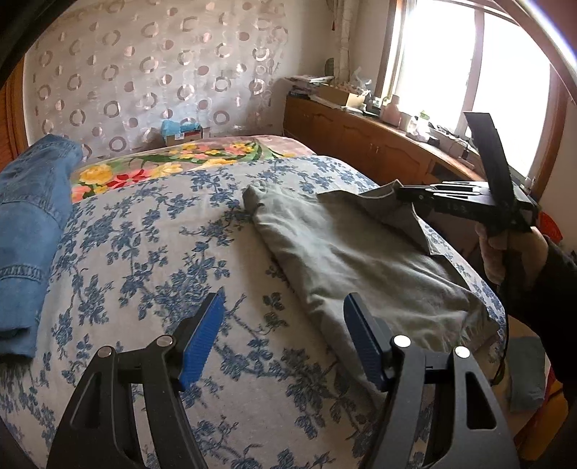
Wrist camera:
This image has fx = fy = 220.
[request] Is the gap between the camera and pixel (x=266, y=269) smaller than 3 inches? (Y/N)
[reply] N
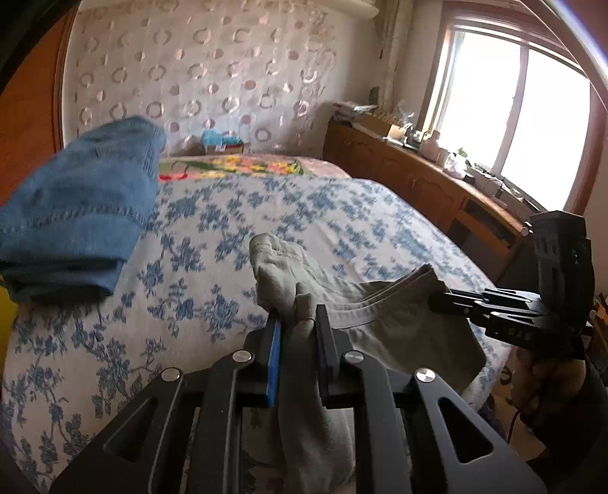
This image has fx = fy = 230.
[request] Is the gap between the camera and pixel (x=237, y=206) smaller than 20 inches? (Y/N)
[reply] Y
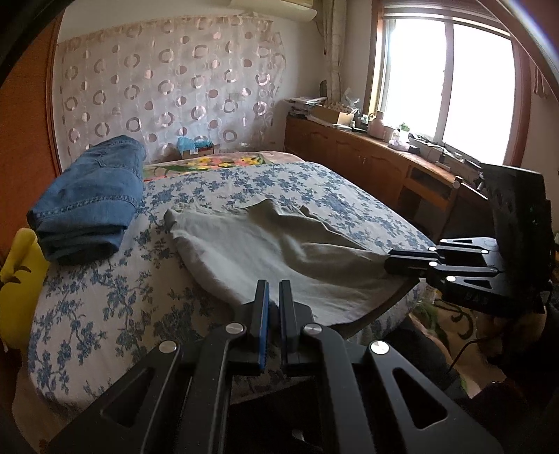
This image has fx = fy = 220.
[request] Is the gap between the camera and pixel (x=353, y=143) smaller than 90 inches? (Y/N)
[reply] Y
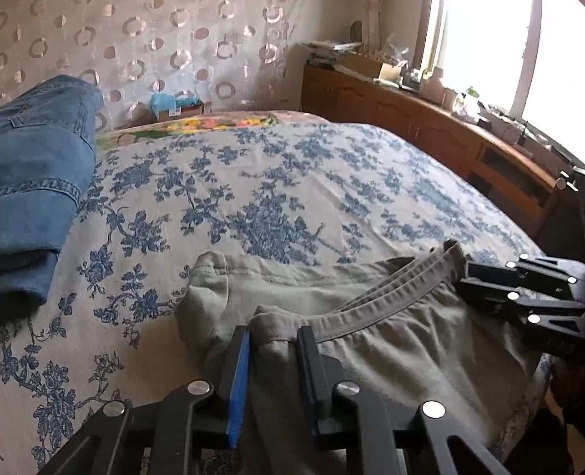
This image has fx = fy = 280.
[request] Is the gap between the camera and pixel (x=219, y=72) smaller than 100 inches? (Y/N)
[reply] Y
